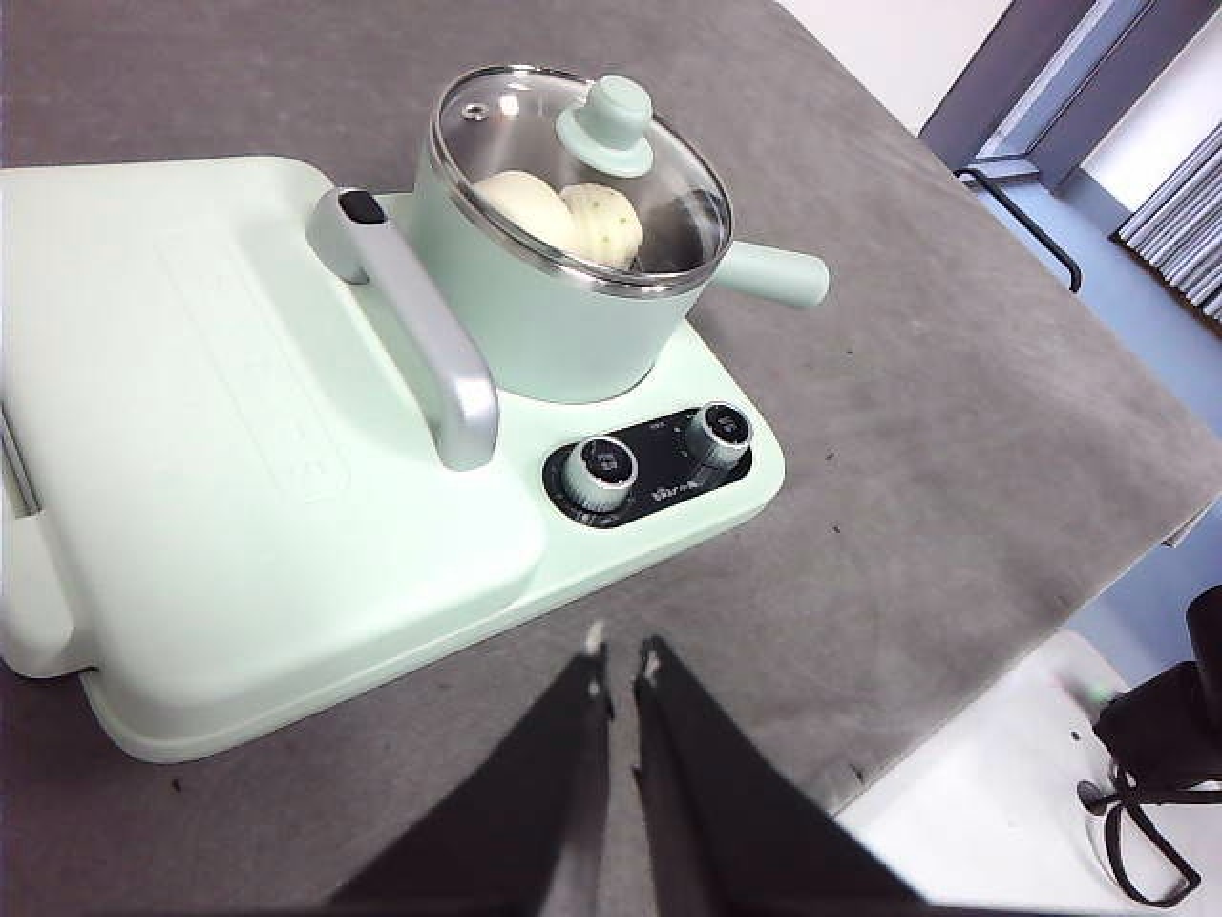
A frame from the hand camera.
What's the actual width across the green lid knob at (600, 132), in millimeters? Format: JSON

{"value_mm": 42}

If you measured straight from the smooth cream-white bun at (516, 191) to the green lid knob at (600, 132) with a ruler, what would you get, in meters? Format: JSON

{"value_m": 0.049}

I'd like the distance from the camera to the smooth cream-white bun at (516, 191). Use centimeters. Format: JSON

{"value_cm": 41.5}

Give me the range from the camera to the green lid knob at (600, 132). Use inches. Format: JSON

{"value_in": 15.8}

